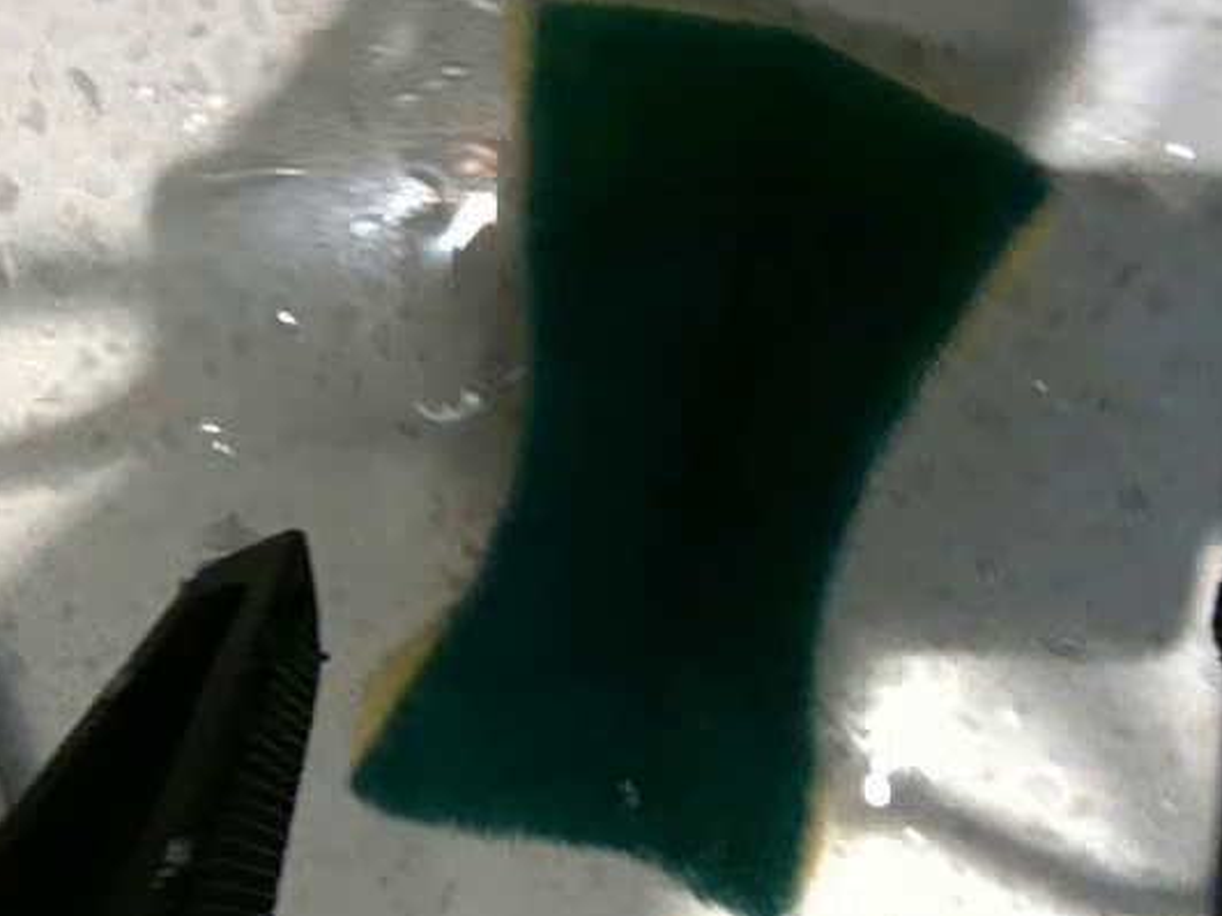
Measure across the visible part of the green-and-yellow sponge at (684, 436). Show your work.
Physical size: about 9.4 cm
Edges: (556, 841), (810, 40)
Apparent size = sqrt((810 - 556)^2 + (841 - 40)^2) = 840 px
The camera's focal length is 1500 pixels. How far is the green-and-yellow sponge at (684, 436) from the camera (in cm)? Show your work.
Depth = focal length * physical size / apparent size = 1500 * 9.4 / 840 = 16.8 cm
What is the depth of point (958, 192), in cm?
14.7
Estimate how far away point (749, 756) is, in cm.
17.5
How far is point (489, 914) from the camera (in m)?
0.212
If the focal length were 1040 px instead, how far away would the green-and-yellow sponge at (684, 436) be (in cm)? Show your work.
Depth = focal length * physical size / apparent size = 1040 * 9.4 / 840 = 11.6 cm
